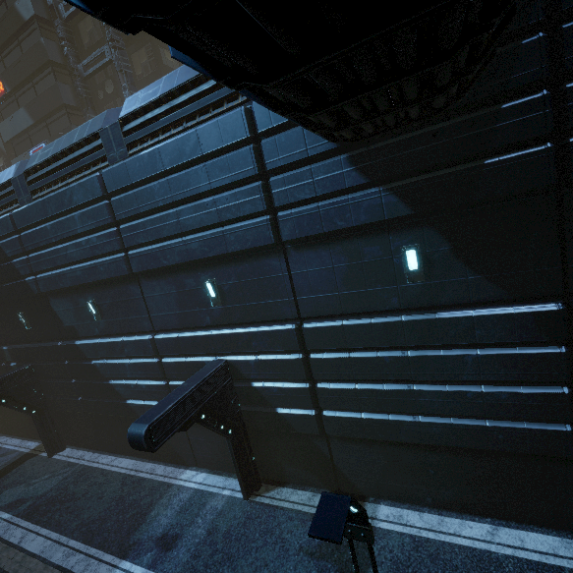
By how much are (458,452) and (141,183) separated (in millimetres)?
12091

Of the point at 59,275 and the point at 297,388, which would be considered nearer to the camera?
the point at 297,388

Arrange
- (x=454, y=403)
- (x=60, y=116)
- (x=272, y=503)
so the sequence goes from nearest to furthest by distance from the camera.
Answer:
(x=454, y=403) → (x=272, y=503) → (x=60, y=116)

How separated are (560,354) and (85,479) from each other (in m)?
17.7

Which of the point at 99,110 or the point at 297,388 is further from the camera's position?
the point at 99,110

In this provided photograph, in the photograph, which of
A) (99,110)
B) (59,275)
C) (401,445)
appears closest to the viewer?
(401,445)

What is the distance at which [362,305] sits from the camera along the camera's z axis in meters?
8.36

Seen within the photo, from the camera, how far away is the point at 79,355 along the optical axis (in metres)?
13.8

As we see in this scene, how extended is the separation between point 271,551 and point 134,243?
10.3m

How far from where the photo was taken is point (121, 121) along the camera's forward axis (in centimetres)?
1014

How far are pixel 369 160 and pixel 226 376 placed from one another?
7.64 metres

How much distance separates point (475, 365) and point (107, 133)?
42.4ft

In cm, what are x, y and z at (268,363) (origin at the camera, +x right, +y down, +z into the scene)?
(-56, 238, 978)

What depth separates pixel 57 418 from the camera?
54.0 feet

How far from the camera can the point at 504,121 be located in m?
6.09

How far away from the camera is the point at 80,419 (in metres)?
15.6

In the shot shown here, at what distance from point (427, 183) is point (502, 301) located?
126 inches

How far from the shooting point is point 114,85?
79.9ft

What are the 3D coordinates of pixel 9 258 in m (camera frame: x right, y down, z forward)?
(-12.75, -1.27, 14.14)

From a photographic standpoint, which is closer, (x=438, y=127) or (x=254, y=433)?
(x=438, y=127)

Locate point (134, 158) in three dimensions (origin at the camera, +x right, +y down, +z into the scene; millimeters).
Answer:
(-4790, -4019, 9740)

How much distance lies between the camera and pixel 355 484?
998 centimetres

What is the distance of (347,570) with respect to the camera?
8063 millimetres
